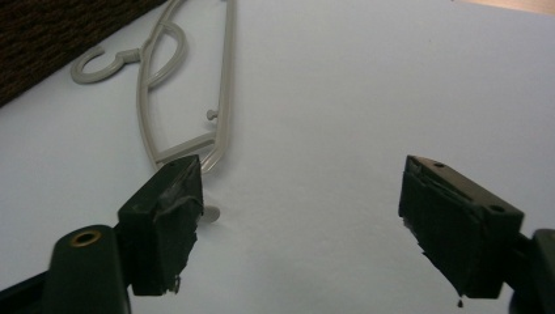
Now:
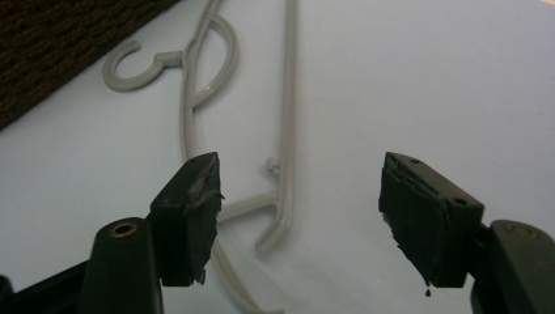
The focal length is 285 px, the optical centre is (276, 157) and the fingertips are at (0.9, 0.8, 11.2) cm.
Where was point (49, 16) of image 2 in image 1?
[22, 22]
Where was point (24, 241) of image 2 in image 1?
out of view
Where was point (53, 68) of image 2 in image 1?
[25, 68]
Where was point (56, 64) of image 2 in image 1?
[28, 65]
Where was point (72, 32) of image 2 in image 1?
[43, 37]
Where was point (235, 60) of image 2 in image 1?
[183, 52]
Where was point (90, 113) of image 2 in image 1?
[58, 102]
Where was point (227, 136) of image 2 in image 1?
[176, 105]
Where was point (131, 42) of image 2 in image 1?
[96, 48]
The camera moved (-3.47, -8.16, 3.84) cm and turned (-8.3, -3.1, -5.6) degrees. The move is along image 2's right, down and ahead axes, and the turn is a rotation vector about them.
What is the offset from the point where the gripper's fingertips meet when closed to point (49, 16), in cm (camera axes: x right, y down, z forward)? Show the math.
Same point in image 1: (22, 22)
Lens distortion: small
Without the rotation = (22, 22) rotated by (8.3, 3.1, 5.6) degrees = (44, -50)
Shift in y = -50 − 16 = -66 px
Pixels from centre = -50 − 157 = -207 px
Depth = (focal length × move down − pixels from centre × move ahead) ÷ shift = (285 × (-8.16) − (-207) × 3.84) ÷ (-66) = (-2325.6 − (-794.88)) ÷ (-66) = -1530.72 ÷ (-66) = 23.2 cm
Right of the camera ≈ -18.7 cm
Down from the camera ≈ -11.6 cm
From the fingertips = (right, down, depth) − fingertips = (-18.7, -11.6, 23.2) − (0.9, 0.8, 11.2) = (-19.6, -12.4, 12.0) cm
Between the fingers? no
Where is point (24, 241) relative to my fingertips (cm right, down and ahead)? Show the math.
Same point in image 1: out of view, so can't triangulate
Depth ≈ 20.5 cm
Right of the camera ≈ -18.3 cm
Down from the camera ≈ 6.1 cm
From the fingertips = (right, down, depth) − fingertips = (-18.3, 6.1, 20.5) − (0.9, 0.8, 11.2) = (-19.2, 5.3, 9.3) cm
Between the fingers? no
